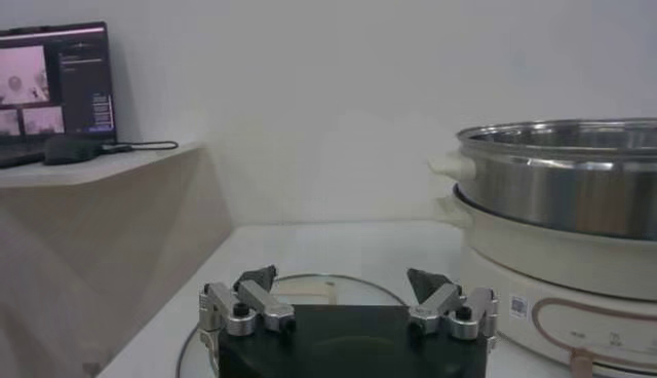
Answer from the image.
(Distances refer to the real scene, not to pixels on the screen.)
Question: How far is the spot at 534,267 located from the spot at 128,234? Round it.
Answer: I'd say 89 cm.

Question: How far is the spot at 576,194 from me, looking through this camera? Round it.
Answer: 29 cm from the camera.

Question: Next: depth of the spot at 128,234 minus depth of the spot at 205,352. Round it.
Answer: About 46 cm.

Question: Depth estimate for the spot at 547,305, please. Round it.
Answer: The camera is 33 cm from the spot at 547,305.

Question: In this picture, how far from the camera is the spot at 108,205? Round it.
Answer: 84 cm from the camera.

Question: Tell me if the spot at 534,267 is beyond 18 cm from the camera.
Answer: yes

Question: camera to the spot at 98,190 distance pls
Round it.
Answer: It's 83 cm away.

